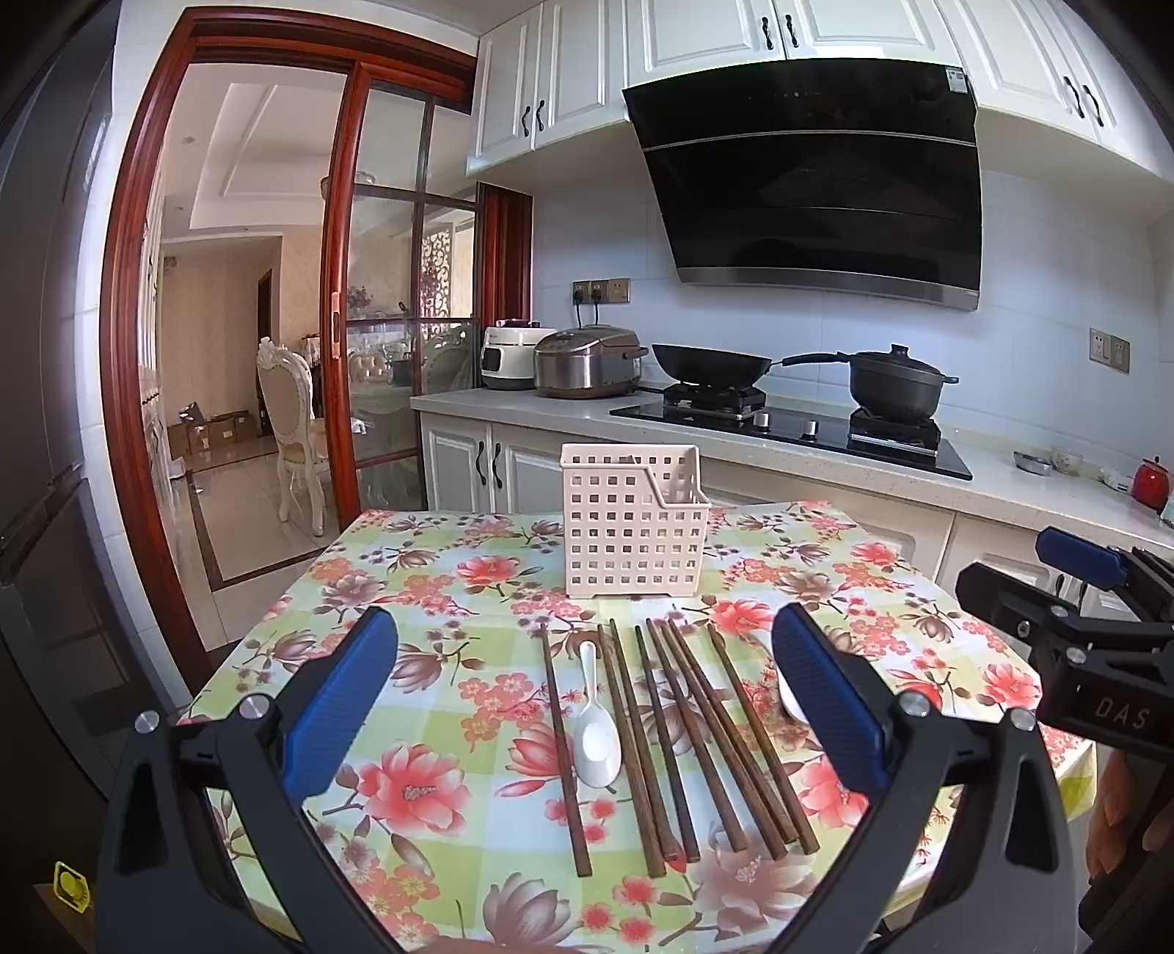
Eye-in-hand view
Does a 6.1 cm opening suffice to grasp the white perforated plastic utensil basket at column 633, row 501 across its width?
no

From where this photo was taken, how far away is the white ceramic spoon at column 596, row 740?
26.7 cm

